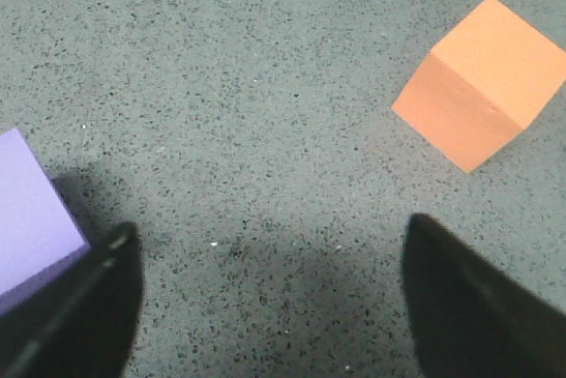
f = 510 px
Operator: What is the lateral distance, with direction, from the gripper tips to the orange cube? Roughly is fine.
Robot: 4 inches to the right.
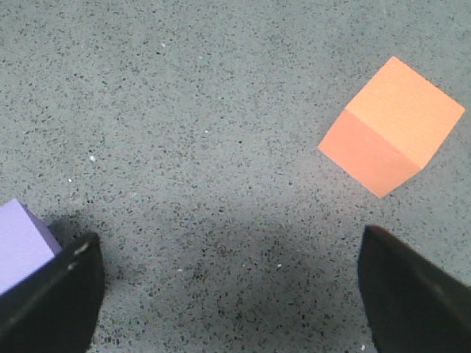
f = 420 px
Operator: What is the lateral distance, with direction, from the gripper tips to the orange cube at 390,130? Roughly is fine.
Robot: 4 inches to the right.
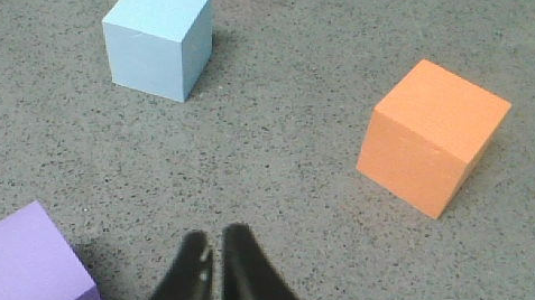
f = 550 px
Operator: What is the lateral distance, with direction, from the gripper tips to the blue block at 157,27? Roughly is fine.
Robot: 2 inches to the left.
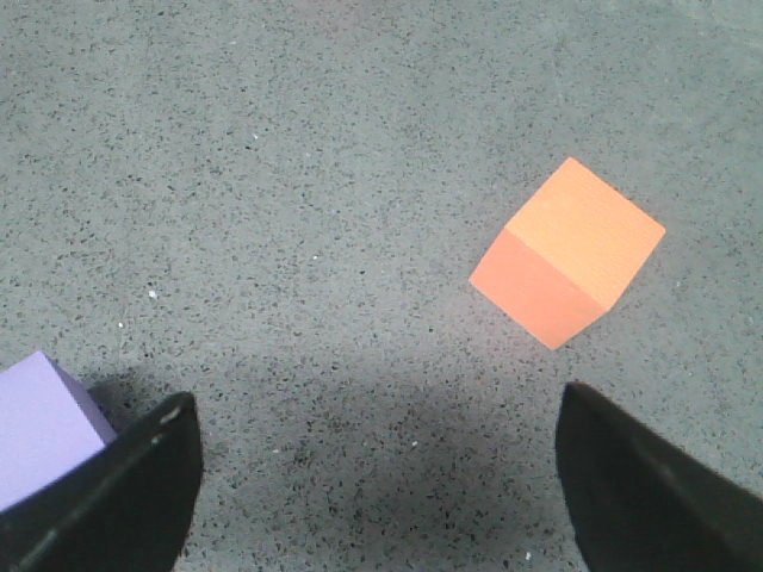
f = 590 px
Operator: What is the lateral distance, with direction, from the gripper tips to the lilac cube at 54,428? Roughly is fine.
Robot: 5 inches to the left.
